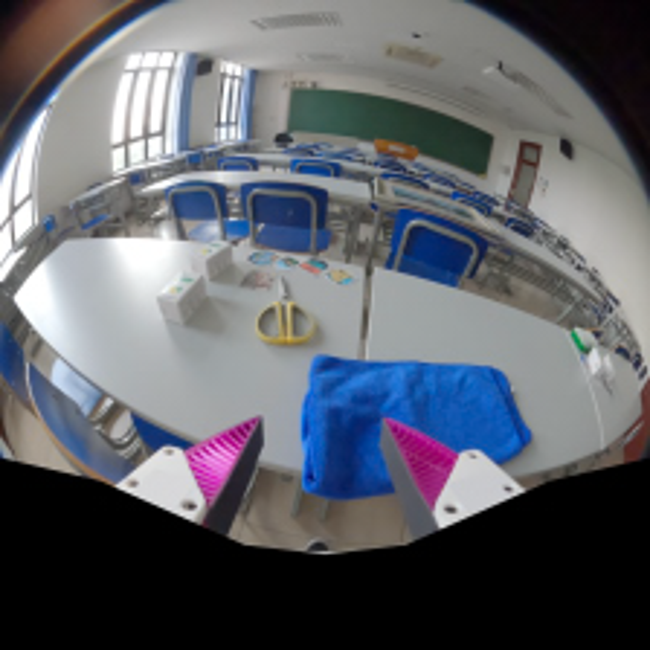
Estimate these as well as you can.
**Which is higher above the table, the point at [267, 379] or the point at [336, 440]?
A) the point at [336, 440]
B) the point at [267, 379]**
A)

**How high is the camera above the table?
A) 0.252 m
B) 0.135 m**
A)

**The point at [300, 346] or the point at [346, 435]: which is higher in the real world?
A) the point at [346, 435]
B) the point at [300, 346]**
A)

